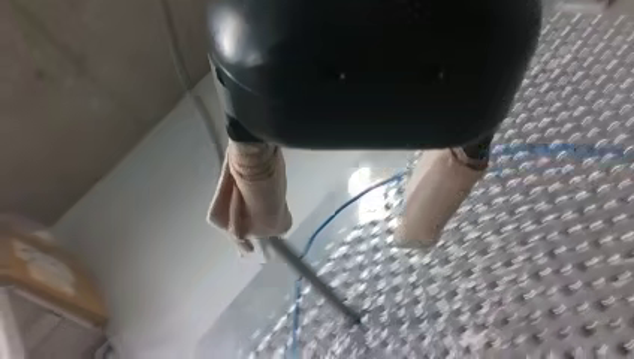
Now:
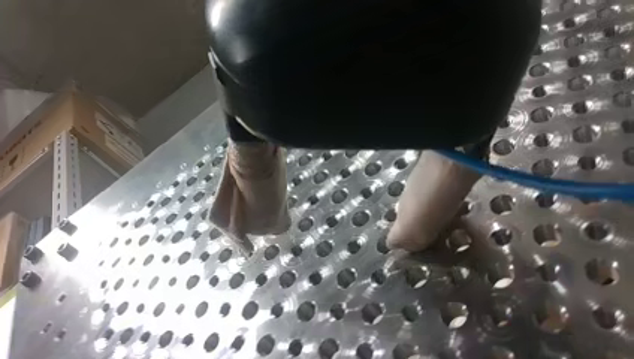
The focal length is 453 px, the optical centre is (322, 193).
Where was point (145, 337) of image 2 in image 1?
out of view
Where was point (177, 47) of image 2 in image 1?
[86, 149]
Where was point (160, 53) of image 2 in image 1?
[69, 157]
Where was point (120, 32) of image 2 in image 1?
[24, 144]
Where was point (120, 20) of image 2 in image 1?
[23, 132]
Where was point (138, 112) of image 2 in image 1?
[51, 220]
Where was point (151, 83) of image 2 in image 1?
[62, 188]
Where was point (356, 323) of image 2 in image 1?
out of view
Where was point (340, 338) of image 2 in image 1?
out of view
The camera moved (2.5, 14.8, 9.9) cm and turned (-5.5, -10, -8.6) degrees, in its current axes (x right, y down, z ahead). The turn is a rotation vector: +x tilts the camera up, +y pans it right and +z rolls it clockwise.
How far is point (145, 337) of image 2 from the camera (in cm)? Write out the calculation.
Same point in image 1: out of view, so can't triangulate
Depth by eye ≈ 21.2 cm
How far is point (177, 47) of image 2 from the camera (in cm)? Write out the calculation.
Same point in image 1: (86, 149)
Lens distortion: small
Corrected for the turn = (86, 149) rotated by (5.5, 10, 8.6) degrees = (187, 82)
Disparity in y = 82 - 47 = 35 px
Pixels from centre = 82 - 193 = -111 px
Depth = (focal length × move down - pixels from centre × move ahead) / disparity = (453 × 14.8 - (-111) × 9.9) / 35 = (6704.4 - (-1098.9)) / 35 = 7803.3 / 35 = 223.0 cm
